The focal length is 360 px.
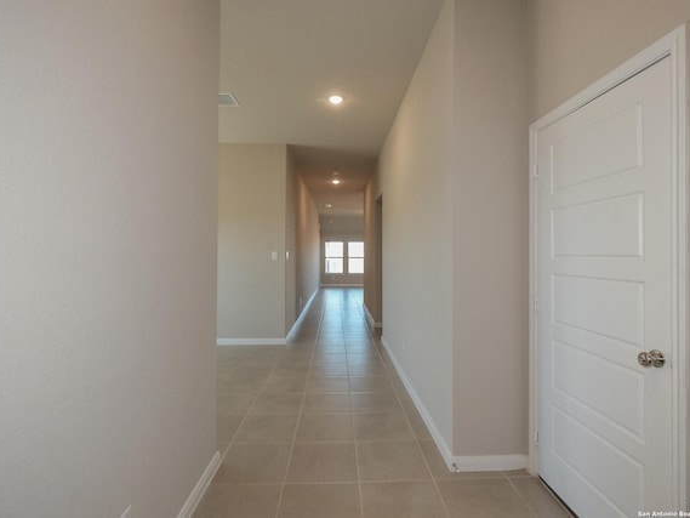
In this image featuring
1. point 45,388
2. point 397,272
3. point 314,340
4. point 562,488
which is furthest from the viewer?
point 314,340

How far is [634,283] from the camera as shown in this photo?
1.41 meters

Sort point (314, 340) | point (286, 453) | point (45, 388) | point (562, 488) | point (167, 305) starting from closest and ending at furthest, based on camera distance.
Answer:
point (45, 388), point (167, 305), point (562, 488), point (286, 453), point (314, 340)

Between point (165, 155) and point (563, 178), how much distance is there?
1.90 meters

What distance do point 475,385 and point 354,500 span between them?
924 mm

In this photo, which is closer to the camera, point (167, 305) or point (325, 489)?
point (167, 305)

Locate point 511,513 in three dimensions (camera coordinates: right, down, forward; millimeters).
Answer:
(828, 1266, 1789)

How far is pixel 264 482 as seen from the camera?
2.09 m

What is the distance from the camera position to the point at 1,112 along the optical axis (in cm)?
79

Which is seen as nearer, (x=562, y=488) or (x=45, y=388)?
(x=45, y=388)

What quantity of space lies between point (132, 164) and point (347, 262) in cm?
1443

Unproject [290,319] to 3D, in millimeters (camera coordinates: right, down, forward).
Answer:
(-869, 974, 5872)

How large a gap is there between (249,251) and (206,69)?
3.52 m

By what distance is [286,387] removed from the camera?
362 cm

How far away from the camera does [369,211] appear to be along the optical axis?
7.41 m

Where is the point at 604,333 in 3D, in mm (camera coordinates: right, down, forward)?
(1148, 327, 1579)

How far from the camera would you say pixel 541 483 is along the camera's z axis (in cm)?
202

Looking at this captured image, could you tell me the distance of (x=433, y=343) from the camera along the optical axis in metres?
2.60

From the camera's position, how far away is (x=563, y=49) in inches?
70.7

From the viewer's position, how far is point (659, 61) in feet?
4.19

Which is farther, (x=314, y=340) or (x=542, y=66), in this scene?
(x=314, y=340)

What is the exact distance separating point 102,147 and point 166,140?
463 millimetres

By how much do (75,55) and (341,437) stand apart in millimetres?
2528
